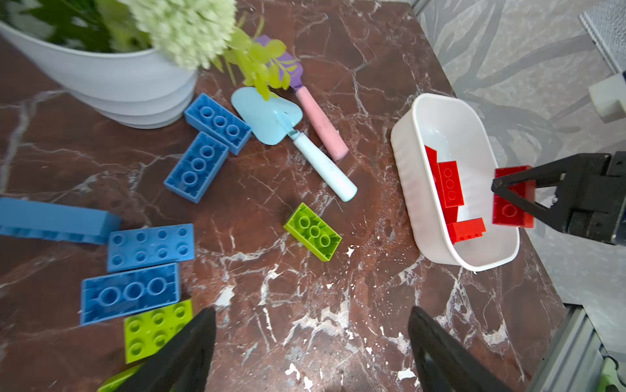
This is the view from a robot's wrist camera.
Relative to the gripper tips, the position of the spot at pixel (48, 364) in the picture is lower.
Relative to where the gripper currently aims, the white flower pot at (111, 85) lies 140 millimeters to the left and 83 millimeters up.
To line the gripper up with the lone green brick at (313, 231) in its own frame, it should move 5 millimeters to the right and 67 millimeters down.
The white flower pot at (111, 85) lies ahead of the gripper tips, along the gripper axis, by 112 millimeters.
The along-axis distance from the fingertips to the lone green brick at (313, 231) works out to 156 millimeters.
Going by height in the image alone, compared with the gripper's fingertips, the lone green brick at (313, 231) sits higher.
